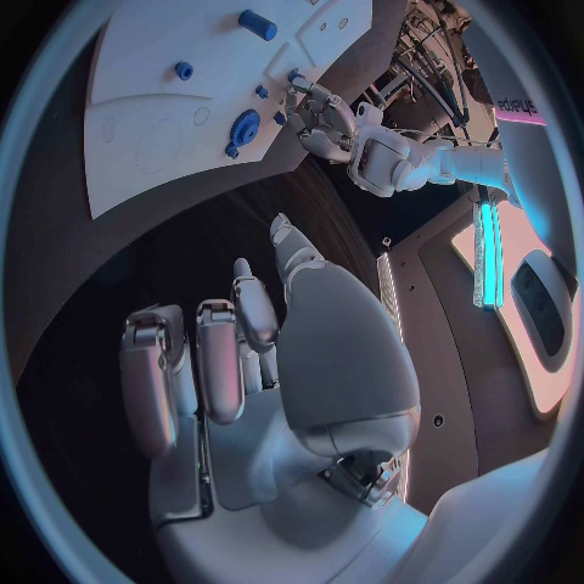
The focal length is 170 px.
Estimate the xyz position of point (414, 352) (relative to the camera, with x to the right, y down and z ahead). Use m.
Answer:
(1.189, 0.454, 1.223)

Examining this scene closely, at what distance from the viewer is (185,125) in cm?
13.8

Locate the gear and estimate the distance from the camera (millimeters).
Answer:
(243, 128), 214 millimeters

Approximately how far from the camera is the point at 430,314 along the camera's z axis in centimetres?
129.3

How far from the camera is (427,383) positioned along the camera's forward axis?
0.969 metres

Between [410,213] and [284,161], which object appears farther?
[410,213]

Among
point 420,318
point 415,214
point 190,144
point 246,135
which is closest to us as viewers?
point 190,144

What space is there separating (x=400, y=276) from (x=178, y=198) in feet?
8.021

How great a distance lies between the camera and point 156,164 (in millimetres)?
143

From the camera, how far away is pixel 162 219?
23.5 centimetres

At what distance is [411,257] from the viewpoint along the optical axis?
1.960m

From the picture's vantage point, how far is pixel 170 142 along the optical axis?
0.454 feet

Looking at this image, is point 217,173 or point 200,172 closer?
point 200,172

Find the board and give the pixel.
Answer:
(146, 73)

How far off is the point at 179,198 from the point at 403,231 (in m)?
3.117

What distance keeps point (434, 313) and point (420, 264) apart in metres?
0.741

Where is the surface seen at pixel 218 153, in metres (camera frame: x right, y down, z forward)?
(-0.121, -0.194, 0.235)

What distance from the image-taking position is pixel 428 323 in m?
1.261

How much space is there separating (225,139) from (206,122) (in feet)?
0.212
